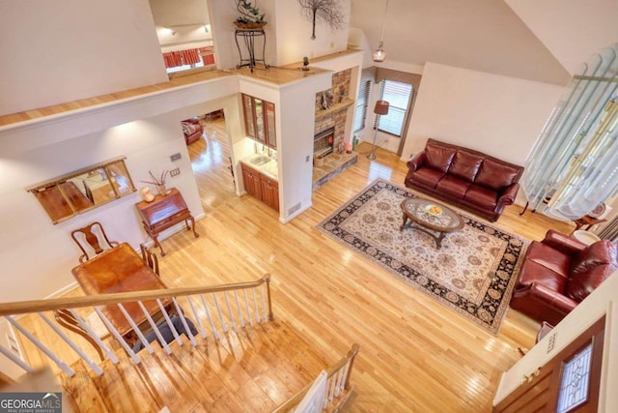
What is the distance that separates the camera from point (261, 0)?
4430 mm

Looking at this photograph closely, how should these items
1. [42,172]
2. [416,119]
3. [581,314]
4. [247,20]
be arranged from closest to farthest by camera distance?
[581,314], [42,172], [247,20], [416,119]

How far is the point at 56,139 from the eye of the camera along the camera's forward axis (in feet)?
10.4

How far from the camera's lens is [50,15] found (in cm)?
301

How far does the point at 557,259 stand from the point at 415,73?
4889mm

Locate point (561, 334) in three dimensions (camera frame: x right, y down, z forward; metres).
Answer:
(2.23, 1.13, 2.50)

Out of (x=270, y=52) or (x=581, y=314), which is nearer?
(x=581, y=314)

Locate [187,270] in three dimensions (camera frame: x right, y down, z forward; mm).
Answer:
(-1977, 1040, 4617)

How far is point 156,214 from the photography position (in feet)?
15.1

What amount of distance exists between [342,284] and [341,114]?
14.3 ft

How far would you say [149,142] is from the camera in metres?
4.33

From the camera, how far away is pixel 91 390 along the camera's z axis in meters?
1.82

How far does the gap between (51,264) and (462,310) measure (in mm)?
5915

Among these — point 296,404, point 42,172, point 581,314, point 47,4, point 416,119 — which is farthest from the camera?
point 416,119

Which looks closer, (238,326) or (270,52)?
(238,326)

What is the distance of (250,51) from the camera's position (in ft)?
15.3

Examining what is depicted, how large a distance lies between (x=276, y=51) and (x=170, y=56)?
383 centimetres

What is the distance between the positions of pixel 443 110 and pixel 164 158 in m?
6.07

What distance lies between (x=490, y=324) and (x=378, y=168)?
14.4 feet

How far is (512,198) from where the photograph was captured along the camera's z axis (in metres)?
5.51

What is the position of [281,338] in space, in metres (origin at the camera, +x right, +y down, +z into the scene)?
(-0.31, 1.46, 3.16)

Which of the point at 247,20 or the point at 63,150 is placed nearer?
the point at 63,150

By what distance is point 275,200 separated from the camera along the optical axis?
5684 mm
